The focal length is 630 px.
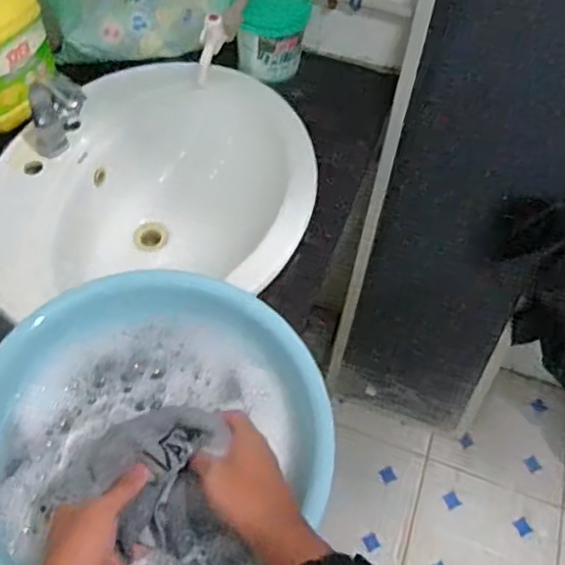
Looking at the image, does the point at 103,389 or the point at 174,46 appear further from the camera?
the point at 174,46

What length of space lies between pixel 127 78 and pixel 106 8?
124 mm

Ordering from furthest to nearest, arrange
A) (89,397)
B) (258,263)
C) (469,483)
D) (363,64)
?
1. (469,483)
2. (363,64)
3. (258,263)
4. (89,397)

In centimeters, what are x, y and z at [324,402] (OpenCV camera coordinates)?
(3.6, 10.9, 60.0)

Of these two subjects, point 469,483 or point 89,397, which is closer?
point 89,397

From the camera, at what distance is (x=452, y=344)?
1.302 metres

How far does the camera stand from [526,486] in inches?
58.91

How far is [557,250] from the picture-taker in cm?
110.8

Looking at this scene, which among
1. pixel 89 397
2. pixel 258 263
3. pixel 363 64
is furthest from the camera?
pixel 363 64

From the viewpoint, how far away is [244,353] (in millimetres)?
671

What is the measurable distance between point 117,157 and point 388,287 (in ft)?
1.988

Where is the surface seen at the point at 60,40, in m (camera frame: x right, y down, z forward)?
(-0.369, -0.402, 0.985)

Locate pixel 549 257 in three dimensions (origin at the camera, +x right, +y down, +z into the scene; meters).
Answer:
(0.458, -0.049, 1.122)

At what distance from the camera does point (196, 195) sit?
100.8cm

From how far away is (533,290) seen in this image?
3.824 feet

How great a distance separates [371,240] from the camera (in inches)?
48.41

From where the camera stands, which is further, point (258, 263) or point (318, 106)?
point (318, 106)

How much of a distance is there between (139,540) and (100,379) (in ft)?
0.569

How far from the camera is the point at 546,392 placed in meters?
1.572

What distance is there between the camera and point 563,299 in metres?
1.130

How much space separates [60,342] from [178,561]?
9.42 inches

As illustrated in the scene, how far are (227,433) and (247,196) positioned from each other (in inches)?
20.89

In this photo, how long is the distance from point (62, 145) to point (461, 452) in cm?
114.7
